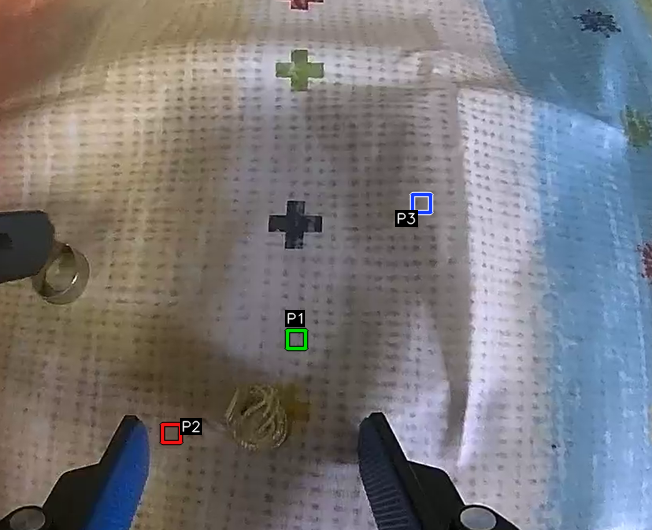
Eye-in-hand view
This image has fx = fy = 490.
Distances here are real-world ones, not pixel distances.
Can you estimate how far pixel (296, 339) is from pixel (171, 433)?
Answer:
Roughly 4.4 cm
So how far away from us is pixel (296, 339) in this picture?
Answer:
Roughly 13.5 cm
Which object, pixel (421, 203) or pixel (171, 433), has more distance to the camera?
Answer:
Pixel (421, 203)
